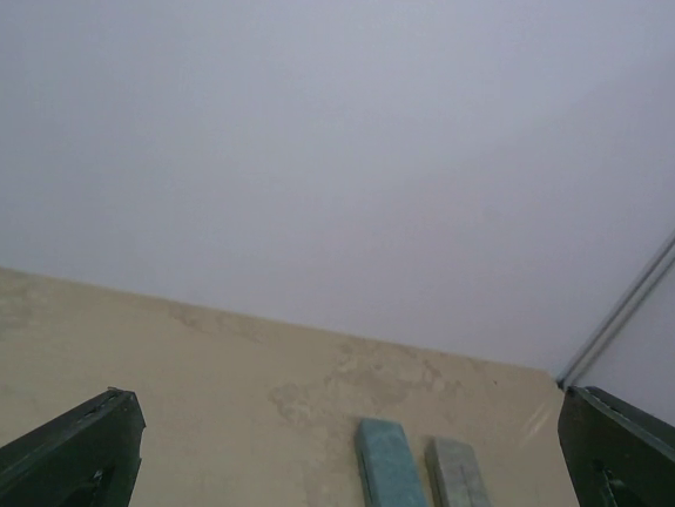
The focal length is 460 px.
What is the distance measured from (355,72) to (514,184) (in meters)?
0.328

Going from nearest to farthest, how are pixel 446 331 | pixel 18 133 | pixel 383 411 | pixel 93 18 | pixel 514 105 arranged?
pixel 93 18
pixel 18 133
pixel 514 105
pixel 383 411
pixel 446 331

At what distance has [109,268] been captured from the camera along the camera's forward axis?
70.6cm

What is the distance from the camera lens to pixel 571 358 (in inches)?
40.11

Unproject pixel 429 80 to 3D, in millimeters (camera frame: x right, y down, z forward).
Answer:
(127, -241, 632)

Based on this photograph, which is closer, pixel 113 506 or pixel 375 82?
pixel 113 506

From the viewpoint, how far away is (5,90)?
55.4 cm

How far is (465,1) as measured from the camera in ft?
1.915

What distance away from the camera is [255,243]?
0.725 m

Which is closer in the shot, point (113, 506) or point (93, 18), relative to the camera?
point (113, 506)

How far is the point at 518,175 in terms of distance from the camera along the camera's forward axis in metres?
0.739

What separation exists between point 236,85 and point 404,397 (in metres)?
0.547

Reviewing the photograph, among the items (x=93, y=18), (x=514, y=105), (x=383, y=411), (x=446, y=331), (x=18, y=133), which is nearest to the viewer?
(x=93, y=18)

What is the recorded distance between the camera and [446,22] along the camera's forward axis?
1.950 feet

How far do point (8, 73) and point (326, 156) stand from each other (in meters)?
0.402

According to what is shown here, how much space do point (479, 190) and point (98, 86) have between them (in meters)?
0.567

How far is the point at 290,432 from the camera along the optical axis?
0.617 metres

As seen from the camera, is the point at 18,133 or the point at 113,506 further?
the point at 18,133

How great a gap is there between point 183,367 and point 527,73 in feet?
2.113

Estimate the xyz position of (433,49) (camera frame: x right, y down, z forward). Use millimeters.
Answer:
(130, -274, 610)

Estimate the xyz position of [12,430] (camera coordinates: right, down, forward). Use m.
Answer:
(-0.342, 0.186, 0.485)

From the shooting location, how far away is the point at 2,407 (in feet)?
1.642

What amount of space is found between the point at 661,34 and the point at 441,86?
336 millimetres
